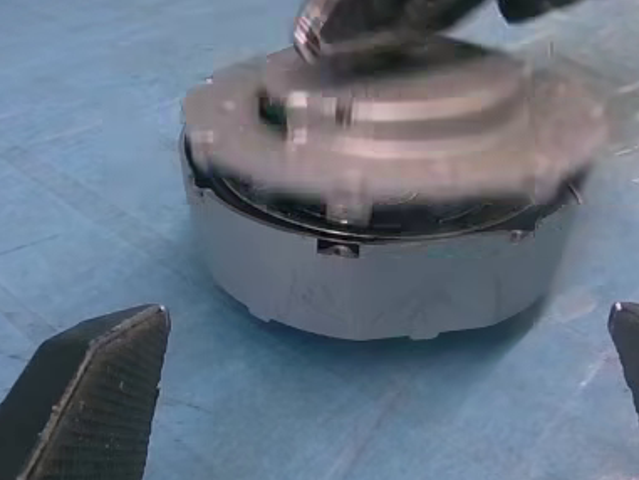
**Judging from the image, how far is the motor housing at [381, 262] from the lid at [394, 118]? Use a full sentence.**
distance from the motor housing at [381, 262] to the lid at [394, 118] is roughly 26 mm

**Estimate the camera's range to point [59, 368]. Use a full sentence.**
Point [59, 368] appears at a camera distance of 73 mm.

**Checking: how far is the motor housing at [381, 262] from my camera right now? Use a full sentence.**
Judging by eye, the motor housing at [381, 262] is 121 mm from the camera.

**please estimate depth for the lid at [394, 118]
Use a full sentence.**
The range from the camera to the lid at [394, 118] is 123 mm.

